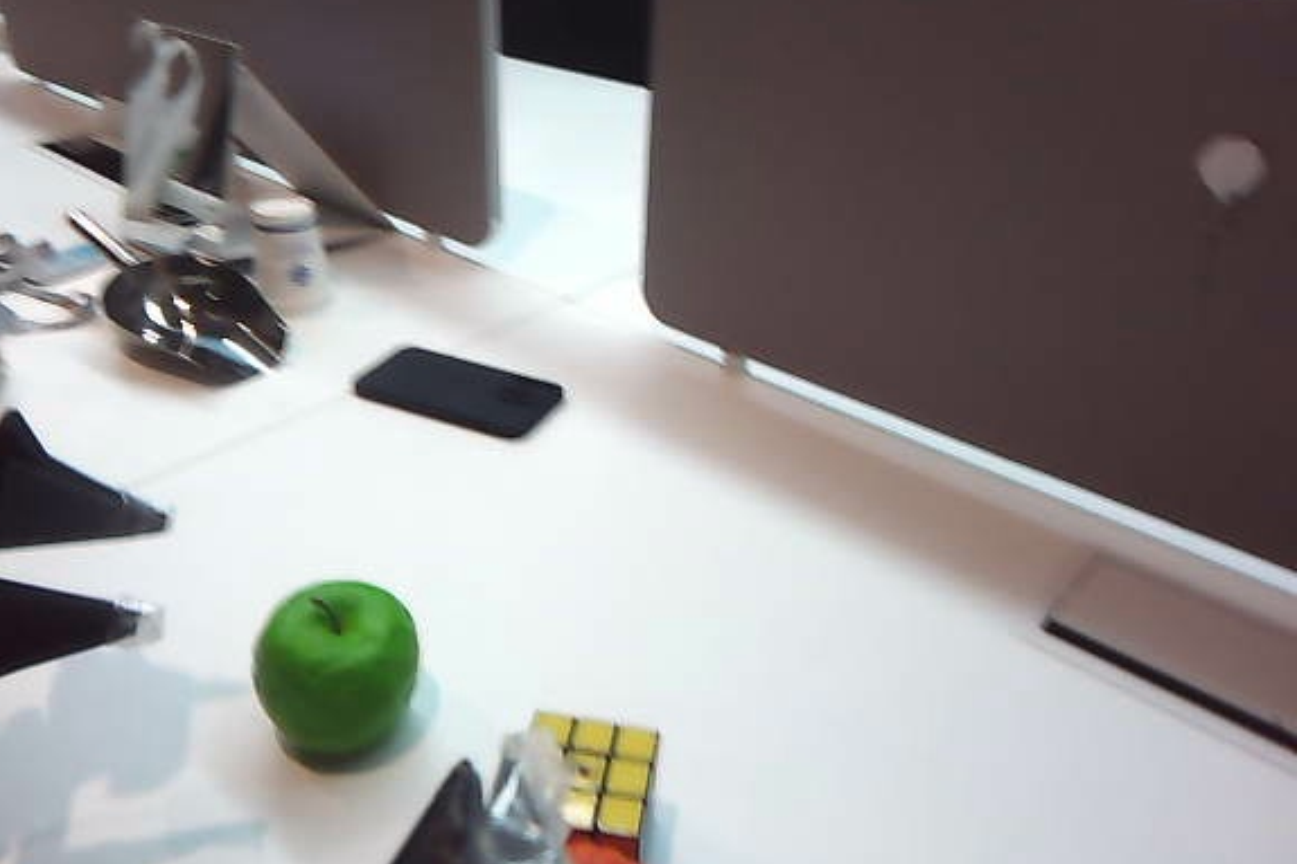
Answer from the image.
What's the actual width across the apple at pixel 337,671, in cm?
Approximately 7.8cm
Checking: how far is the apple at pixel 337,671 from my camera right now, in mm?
Approximately 479mm
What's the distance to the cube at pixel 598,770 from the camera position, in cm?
Approximately 43.8cm
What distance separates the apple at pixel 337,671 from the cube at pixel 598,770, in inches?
Approximately 5.2in
